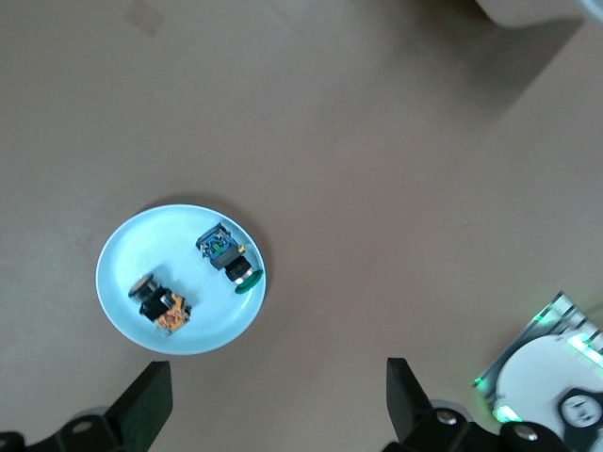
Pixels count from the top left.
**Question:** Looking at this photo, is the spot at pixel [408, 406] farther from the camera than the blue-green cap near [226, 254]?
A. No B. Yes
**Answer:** A

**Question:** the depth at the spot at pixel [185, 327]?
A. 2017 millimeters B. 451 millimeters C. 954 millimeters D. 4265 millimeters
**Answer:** B

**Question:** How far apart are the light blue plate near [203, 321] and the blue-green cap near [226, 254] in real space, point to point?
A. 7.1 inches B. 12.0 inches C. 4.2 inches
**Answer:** C

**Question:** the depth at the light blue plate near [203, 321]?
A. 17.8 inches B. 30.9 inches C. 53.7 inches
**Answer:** A

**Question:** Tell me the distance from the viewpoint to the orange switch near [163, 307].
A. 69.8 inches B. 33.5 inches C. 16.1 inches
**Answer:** C

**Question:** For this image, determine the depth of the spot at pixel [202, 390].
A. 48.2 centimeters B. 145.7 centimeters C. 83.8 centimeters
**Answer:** A

